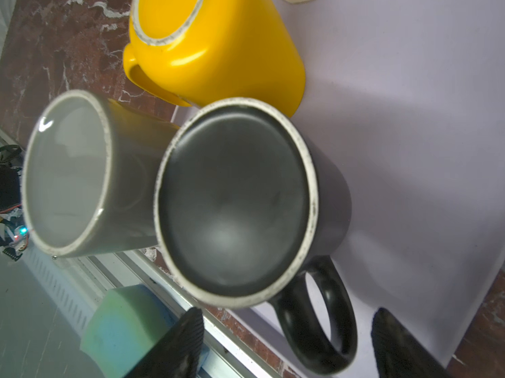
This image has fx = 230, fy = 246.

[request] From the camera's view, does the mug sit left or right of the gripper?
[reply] Left.
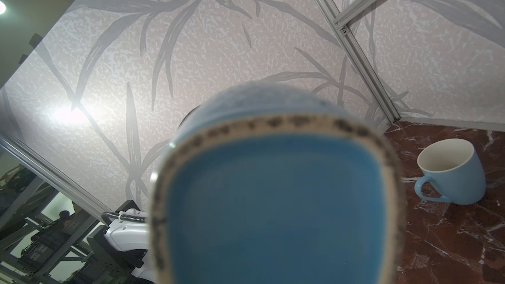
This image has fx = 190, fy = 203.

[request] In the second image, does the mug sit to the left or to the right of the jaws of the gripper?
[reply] Right.
